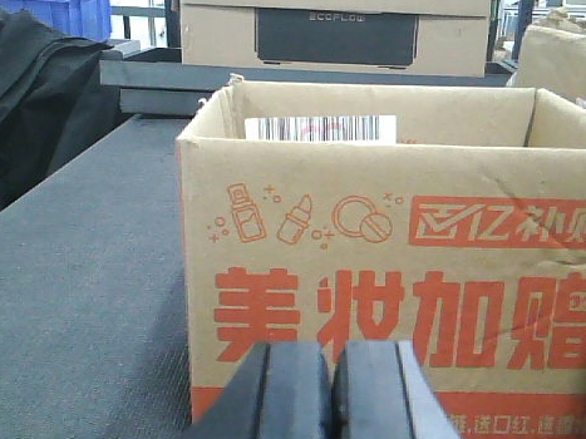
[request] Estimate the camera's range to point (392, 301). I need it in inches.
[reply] The camera is 11.0 in from point (392, 301).
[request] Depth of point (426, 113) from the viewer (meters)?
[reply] 0.403 m or so.
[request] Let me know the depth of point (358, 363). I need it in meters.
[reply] Roughly 0.093 m from the viewpoint.
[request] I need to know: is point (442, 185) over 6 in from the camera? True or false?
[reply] True
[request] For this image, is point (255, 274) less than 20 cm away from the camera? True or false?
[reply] False
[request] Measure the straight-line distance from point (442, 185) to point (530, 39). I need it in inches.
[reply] About 9.8 in apart.
